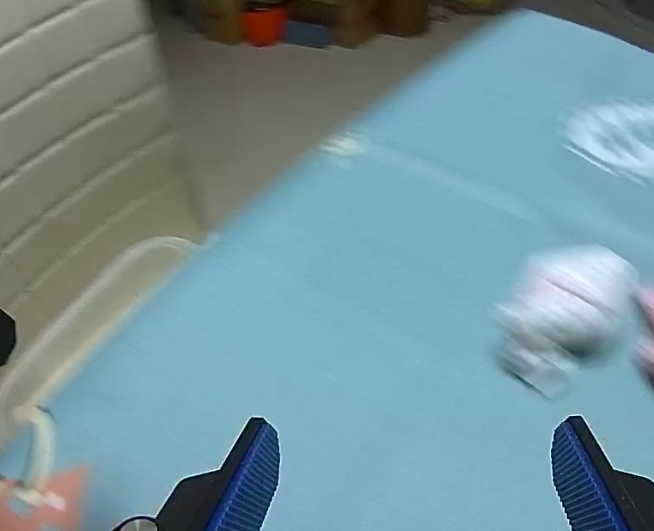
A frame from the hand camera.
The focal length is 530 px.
Operator: what is distance of the point at x=556, y=389 to the camera
[inches] Round it.
Robot: 8 in
Operator: What's the 3D distance the point at x=491, y=468 to the point at x=593, y=238? [inches] Round it.
Robot: 6 in
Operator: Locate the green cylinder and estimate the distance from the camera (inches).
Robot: I don't see any green cylinder in this image.
Operator: Point to the table.
Robot: x=379, y=301
Operator: Would you say the white crumpled wad at x=574, y=310 sits under 16 in away from the camera?
Robot: yes
